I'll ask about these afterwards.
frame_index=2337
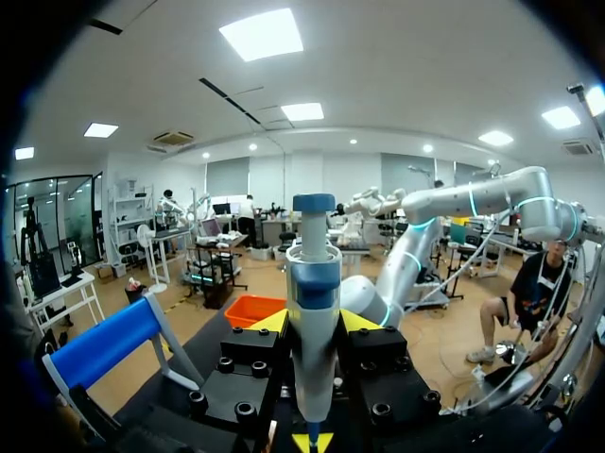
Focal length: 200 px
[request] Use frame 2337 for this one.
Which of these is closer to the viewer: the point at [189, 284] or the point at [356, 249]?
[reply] the point at [356, 249]
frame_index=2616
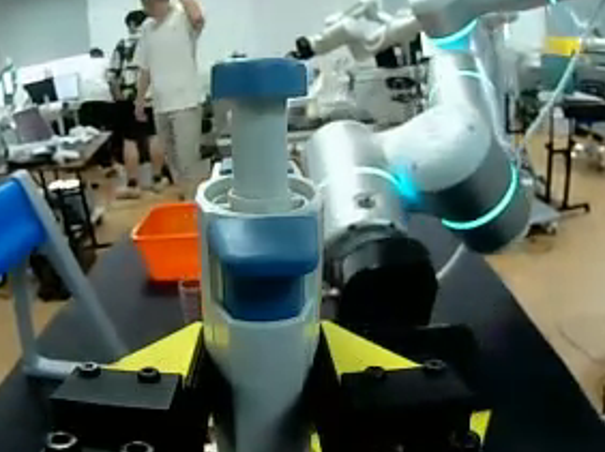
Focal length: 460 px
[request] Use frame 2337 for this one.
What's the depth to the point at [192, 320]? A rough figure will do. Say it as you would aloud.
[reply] one hundred seventy-one centimetres
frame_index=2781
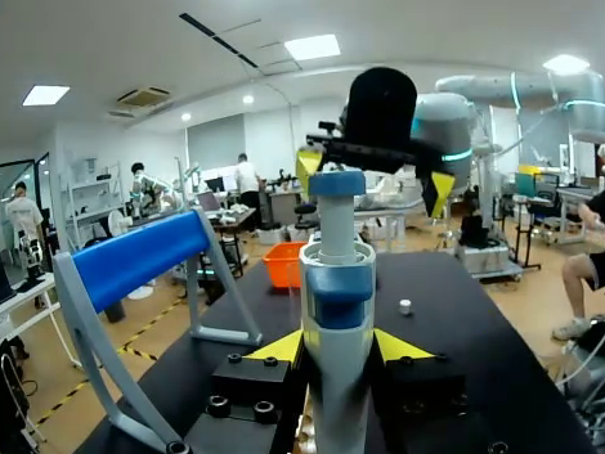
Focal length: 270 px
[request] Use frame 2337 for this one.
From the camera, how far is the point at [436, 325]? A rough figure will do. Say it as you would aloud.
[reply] one hundred sixty-two centimetres
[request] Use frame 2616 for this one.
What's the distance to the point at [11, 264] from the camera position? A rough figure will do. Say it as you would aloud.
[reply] thirty-six centimetres
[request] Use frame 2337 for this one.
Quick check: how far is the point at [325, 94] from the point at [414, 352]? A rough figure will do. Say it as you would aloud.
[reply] three hundred seven centimetres
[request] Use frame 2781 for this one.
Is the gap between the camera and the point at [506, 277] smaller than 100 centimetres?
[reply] no
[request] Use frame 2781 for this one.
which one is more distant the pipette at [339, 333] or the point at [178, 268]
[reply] the point at [178, 268]
